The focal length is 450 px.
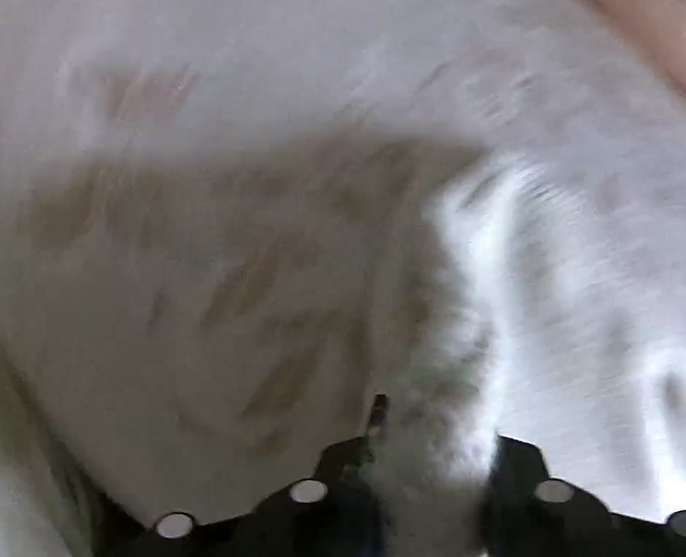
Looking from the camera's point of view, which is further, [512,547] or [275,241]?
[275,241]

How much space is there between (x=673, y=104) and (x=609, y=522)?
884 millimetres

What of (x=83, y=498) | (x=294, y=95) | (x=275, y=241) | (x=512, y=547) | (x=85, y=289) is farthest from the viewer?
(x=294, y=95)

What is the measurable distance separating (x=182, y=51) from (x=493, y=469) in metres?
0.239

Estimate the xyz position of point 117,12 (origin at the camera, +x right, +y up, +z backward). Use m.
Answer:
(-0.141, 0.152, -0.206)

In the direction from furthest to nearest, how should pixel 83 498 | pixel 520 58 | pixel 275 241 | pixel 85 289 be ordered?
pixel 520 58
pixel 275 241
pixel 85 289
pixel 83 498

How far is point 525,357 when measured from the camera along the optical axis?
21.7 cm

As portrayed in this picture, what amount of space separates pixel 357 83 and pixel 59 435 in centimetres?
23.6

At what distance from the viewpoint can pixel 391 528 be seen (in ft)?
0.286

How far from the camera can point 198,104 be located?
203mm

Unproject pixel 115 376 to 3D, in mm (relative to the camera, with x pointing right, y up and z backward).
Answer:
(-82, -33, -143)

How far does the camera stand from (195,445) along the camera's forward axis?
0.144 metres

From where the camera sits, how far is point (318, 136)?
0.735ft

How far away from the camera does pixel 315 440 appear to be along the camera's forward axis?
0.160 m

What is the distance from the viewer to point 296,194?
0.670 ft

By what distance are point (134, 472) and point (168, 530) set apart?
0.073 m

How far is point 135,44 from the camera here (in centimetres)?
20.3

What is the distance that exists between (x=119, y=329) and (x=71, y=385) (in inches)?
1.09

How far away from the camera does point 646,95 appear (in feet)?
1.822

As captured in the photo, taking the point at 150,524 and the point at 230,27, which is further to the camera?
the point at 230,27

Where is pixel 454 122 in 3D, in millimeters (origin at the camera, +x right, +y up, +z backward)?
(70, 103, -277)

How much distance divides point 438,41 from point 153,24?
216 mm

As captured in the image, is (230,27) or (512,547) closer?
(512,547)
